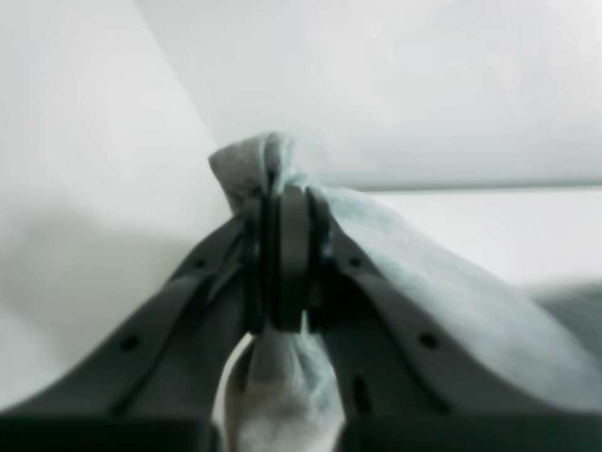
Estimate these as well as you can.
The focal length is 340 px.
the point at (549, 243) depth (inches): 20.3
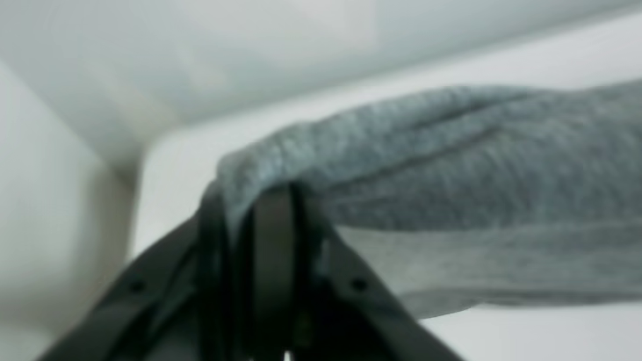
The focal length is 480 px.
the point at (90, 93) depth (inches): 25.9
